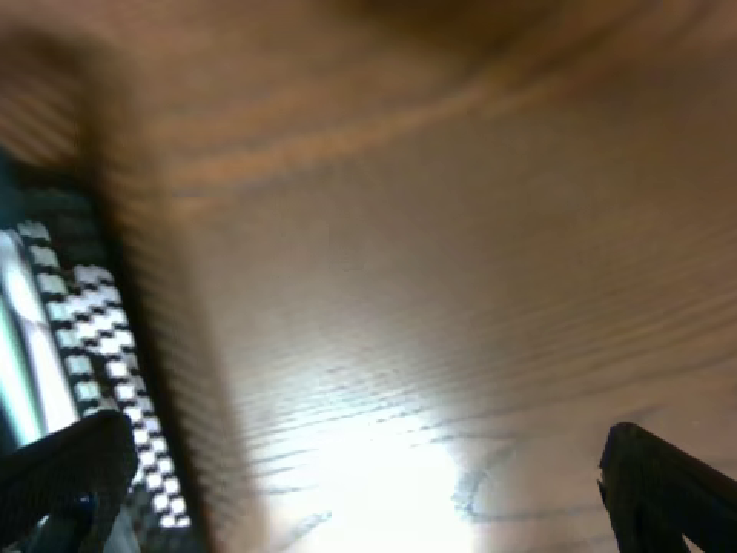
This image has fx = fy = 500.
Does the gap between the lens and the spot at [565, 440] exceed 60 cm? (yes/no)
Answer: no
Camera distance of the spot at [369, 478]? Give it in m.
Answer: approx. 0.293 m
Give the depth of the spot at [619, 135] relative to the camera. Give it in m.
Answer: approx. 0.259 m
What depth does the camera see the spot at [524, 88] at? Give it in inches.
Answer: approx. 10.1 in
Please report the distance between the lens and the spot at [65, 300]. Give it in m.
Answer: approx. 0.266 m
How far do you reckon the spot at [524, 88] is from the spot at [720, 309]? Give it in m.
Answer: approx. 0.160 m
